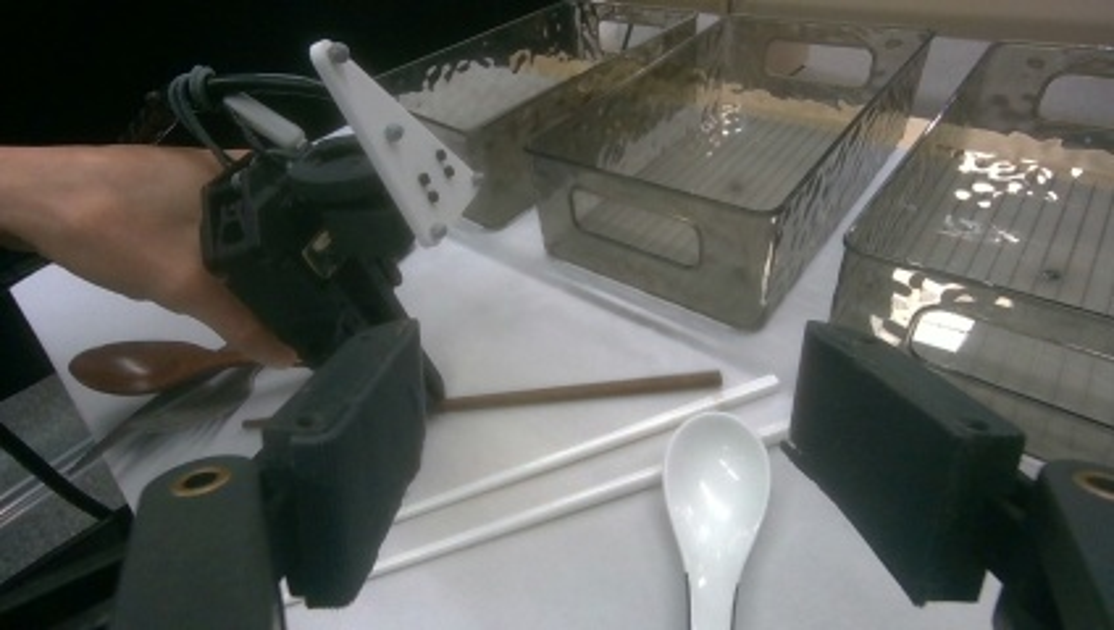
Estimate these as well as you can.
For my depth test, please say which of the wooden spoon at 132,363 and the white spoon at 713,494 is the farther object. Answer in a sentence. I think the wooden spoon.
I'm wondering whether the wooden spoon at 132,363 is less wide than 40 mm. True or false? true
